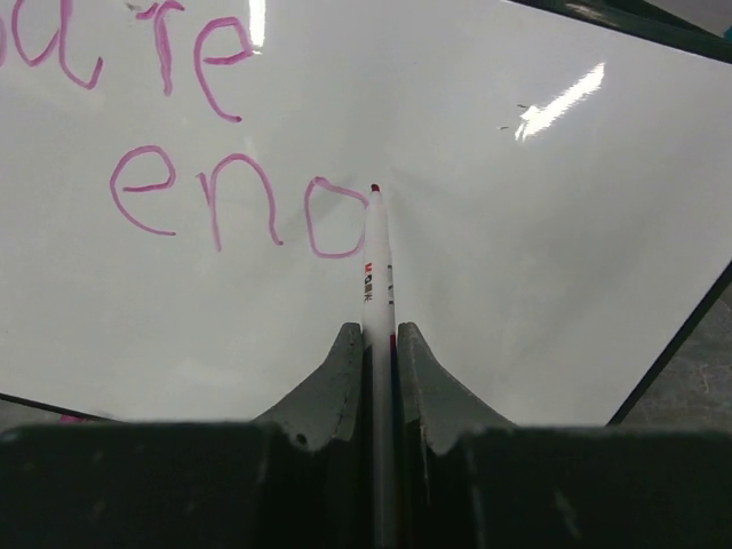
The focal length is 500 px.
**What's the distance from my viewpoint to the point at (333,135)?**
About 20.2 cm from the camera.

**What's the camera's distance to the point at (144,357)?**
Roughly 29.1 cm.

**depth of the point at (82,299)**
I'd estimate 27.2 cm.

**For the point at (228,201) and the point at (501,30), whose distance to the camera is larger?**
The point at (228,201) lies farther out.

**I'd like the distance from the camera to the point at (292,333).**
Looks like 26.5 cm.

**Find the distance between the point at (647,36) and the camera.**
Maybe 16.6 cm.

